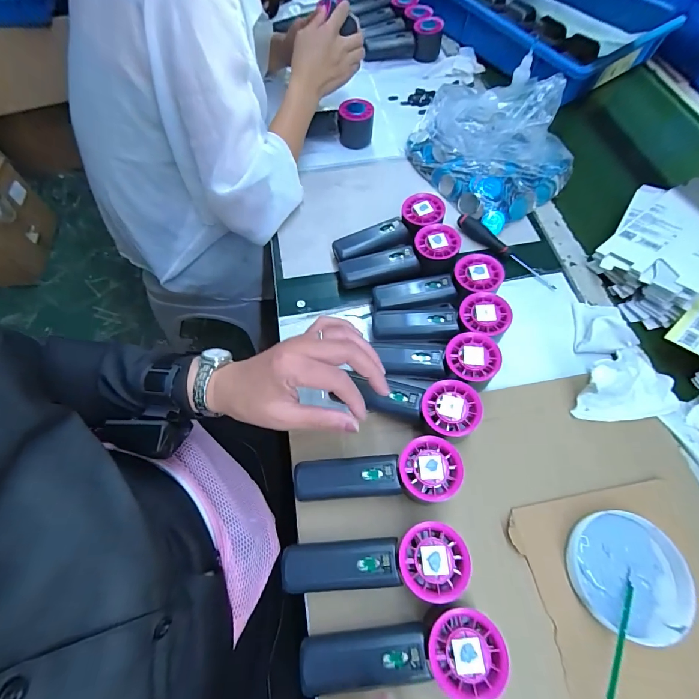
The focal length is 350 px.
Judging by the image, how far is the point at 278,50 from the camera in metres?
0.66

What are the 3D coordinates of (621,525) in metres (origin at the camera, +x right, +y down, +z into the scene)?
(0.263, 0.170, 0.342)

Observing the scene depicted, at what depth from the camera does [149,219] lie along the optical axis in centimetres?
57.6

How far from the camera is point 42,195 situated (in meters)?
1.46

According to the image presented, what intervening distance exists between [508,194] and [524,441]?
1.184 ft

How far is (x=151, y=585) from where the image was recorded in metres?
0.21

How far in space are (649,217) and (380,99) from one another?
49.6 cm

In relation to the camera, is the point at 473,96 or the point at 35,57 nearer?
the point at 473,96

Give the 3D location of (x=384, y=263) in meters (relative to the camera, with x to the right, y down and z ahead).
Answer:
(0.045, -0.110, 0.457)

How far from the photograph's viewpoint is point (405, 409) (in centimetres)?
36.4

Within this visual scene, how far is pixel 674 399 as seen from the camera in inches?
15.85

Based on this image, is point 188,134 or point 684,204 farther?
point 684,204

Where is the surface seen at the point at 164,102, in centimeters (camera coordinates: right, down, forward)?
(-22.6, -30.1, 43.3)

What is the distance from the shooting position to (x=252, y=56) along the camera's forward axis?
1.331 ft

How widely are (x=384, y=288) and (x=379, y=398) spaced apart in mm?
148

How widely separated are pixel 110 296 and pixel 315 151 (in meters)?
1.09

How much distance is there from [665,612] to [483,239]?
0.45m

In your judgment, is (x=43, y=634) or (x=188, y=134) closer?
(x=43, y=634)

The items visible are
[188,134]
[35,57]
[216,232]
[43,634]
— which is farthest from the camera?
[35,57]

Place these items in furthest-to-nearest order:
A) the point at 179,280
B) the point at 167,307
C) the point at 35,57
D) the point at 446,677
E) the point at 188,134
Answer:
the point at 35,57 > the point at 167,307 > the point at 179,280 > the point at 188,134 > the point at 446,677

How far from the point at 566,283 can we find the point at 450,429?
30.0 cm

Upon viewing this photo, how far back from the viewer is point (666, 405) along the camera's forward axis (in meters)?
0.40

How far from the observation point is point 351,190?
1.862 feet
